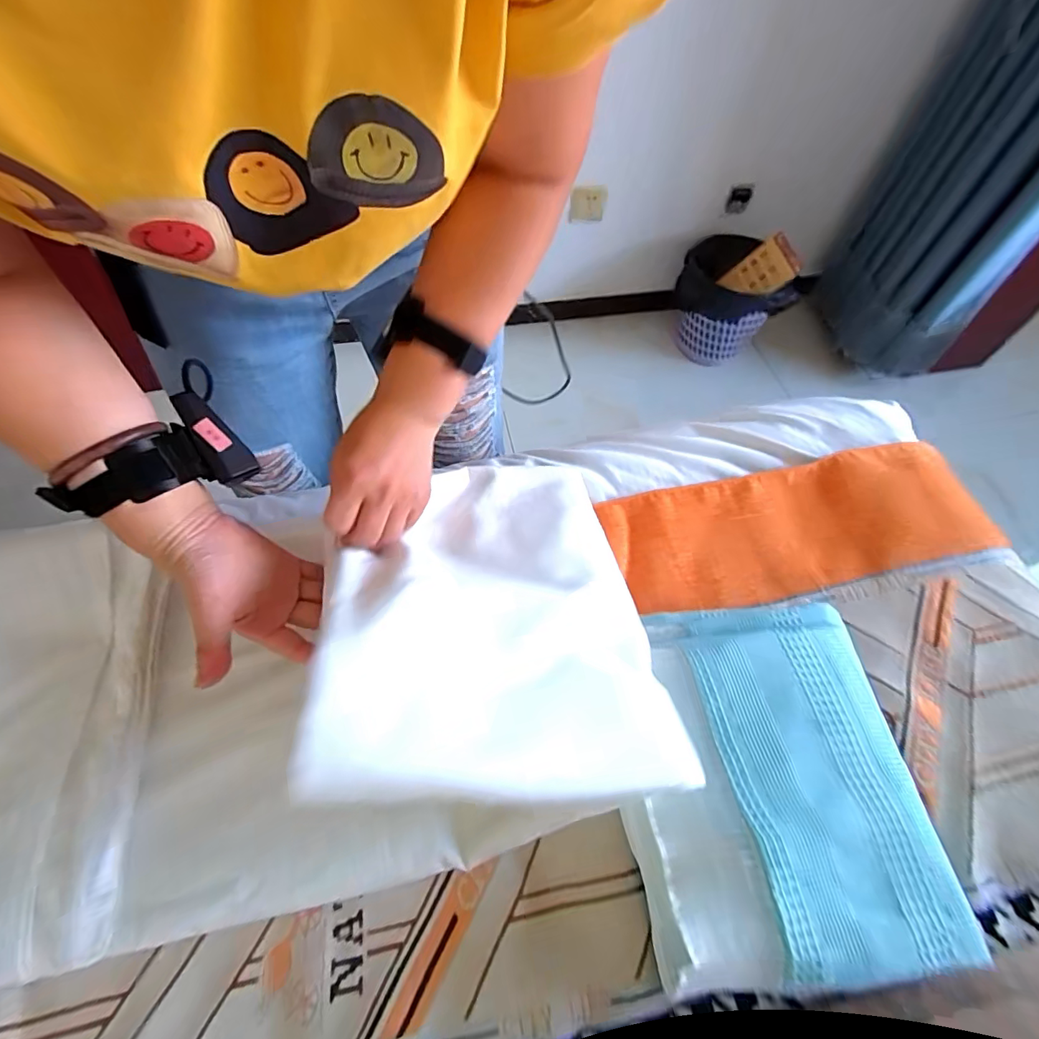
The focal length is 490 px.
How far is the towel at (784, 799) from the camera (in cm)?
34.8
